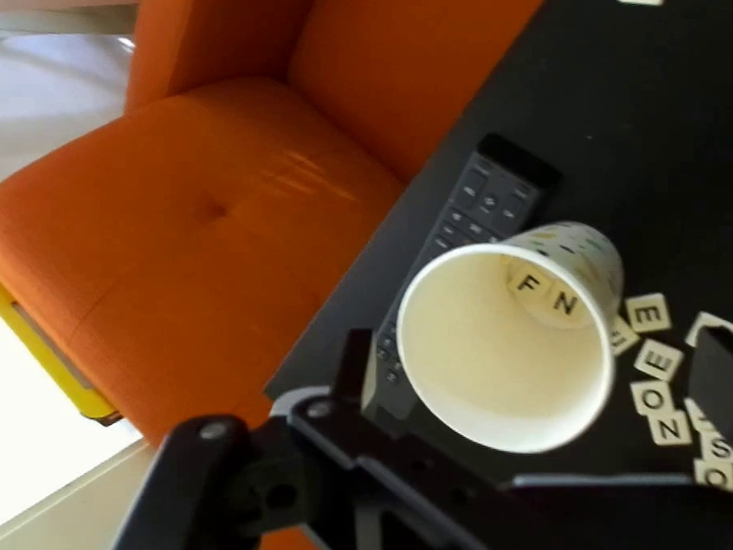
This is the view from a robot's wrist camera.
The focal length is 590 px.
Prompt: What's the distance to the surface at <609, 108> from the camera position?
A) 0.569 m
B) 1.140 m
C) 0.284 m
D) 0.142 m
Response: C

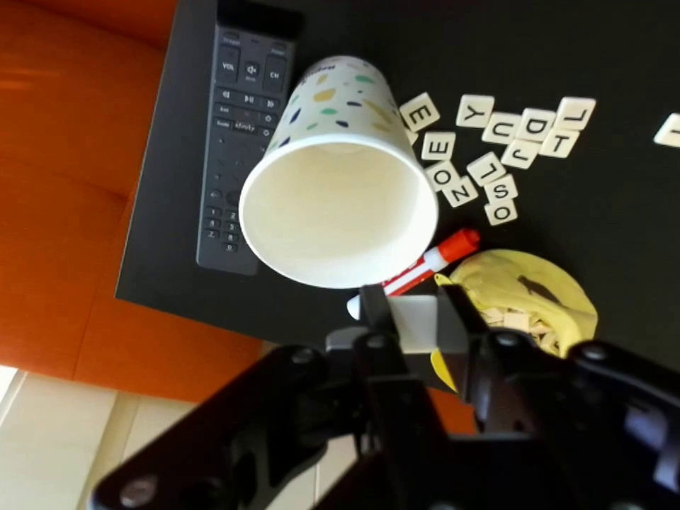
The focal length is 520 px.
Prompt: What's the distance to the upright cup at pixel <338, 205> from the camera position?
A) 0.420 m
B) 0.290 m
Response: B

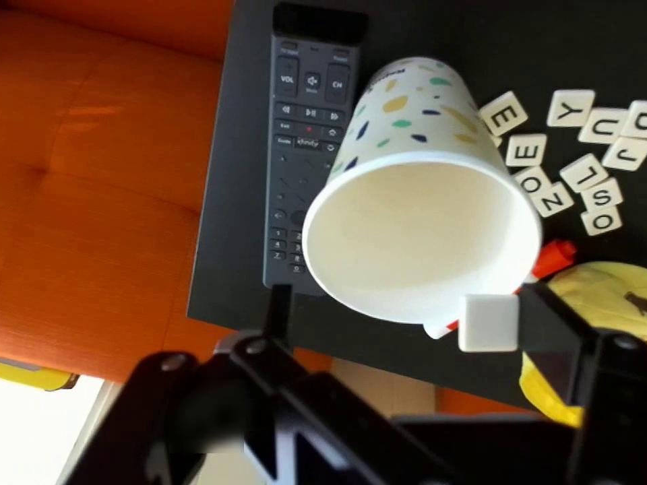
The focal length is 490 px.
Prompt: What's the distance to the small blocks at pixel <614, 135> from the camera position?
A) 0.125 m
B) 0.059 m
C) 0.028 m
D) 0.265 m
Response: D

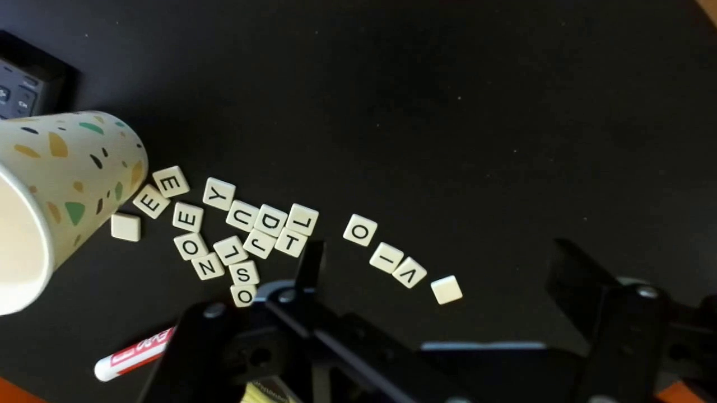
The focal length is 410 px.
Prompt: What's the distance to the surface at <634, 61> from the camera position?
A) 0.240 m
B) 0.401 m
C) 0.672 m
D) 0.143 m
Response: A

